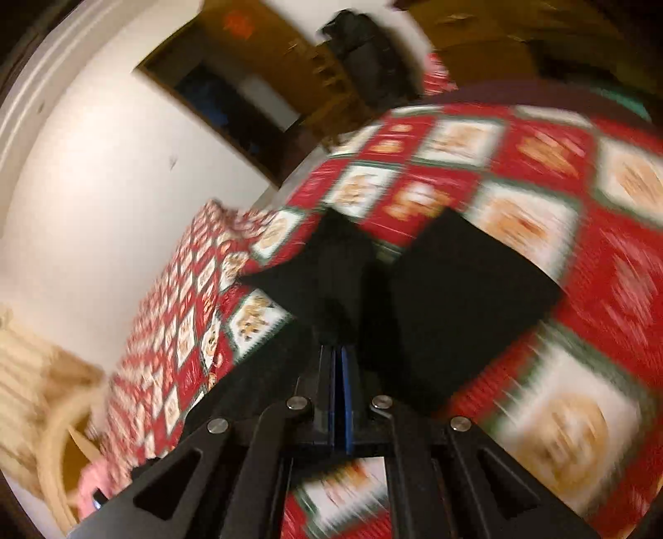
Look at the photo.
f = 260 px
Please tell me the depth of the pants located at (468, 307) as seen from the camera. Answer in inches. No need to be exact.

Roughly 5 inches.

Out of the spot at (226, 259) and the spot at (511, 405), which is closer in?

The spot at (511, 405).

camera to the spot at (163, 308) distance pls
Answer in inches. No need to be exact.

Roughly 27 inches.

